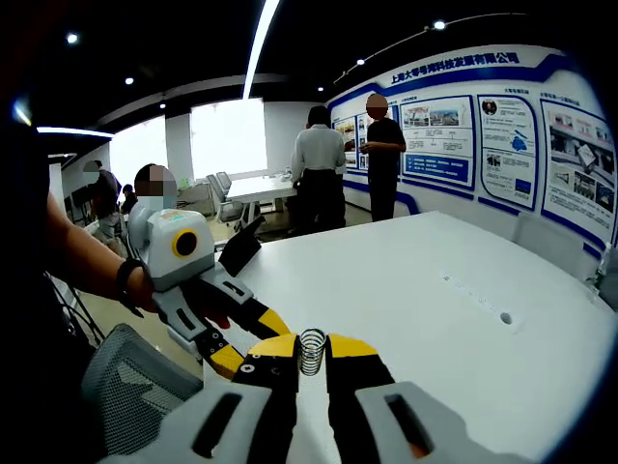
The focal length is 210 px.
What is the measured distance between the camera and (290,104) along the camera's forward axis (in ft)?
13.25

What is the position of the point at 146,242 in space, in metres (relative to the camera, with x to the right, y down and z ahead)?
(-0.154, 0.003, 0.142)

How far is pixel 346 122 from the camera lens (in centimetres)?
369.1

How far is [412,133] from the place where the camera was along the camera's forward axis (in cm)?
225.1

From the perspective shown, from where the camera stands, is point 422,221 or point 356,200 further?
point 356,200

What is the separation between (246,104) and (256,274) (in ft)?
15.05

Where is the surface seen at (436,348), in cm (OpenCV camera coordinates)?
(21.8, 19.3, 27.3)

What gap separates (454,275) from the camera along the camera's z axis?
46.4 cm

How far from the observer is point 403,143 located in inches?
62.02

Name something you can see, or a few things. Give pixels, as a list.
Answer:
- silver coiled metal spring (311, 346)

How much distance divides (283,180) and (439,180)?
6.959ft

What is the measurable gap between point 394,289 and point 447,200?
7.311 feet

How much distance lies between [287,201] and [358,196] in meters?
1.81

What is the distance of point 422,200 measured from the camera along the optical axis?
2.45 m

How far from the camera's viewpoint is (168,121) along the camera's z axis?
3116 millimetres

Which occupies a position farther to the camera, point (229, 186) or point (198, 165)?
point (198, 165)

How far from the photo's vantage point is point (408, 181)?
2.60 meters

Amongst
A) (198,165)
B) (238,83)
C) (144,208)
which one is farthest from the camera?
(198,165)
